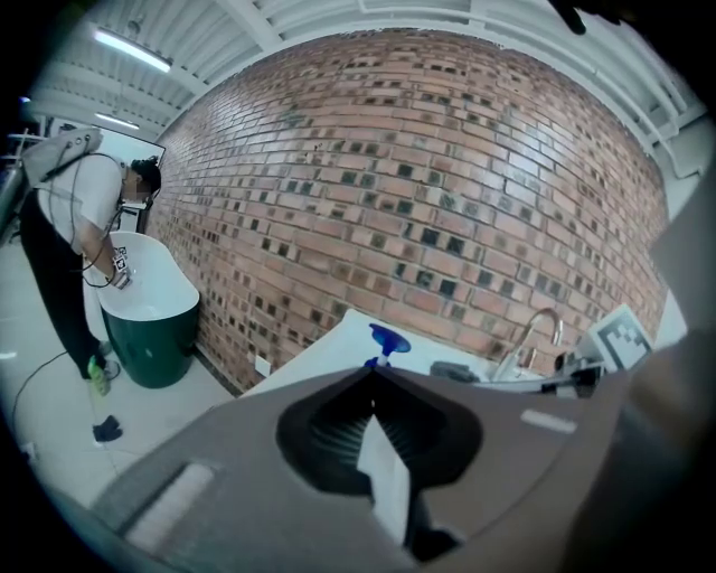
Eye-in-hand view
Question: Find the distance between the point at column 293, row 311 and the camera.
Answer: I'd estimate 58.7 centimeters.

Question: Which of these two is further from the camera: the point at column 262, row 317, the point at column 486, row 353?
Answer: The point at column 262, row 317, I'd say.

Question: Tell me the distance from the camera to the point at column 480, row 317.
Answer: It's 43.2 centimeters away.

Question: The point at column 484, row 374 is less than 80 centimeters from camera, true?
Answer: Yes.

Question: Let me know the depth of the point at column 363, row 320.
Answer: 49.9 centimeters or so.

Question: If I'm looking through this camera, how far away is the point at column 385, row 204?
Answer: Roughly 47.4 centimeters from the viewpoint.

